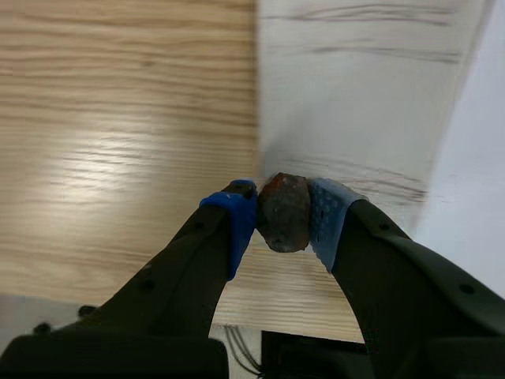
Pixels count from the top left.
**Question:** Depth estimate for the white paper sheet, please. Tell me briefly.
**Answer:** Seen from the camera, the white paper sheet lies at a depth of 10.5 centimetres.

